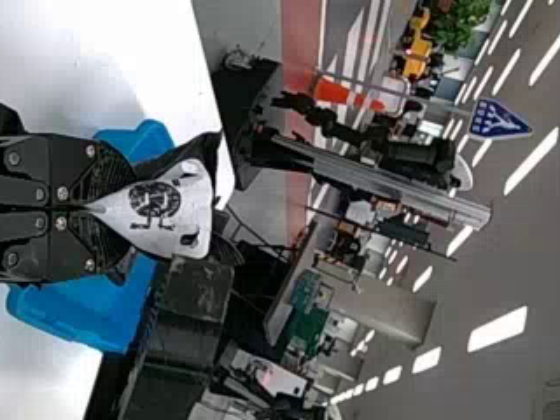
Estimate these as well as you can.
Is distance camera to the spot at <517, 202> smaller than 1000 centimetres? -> Yes
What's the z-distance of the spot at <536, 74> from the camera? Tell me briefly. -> About 660 centimetres.
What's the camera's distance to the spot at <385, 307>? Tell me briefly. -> About 662 centimetres from the camera.
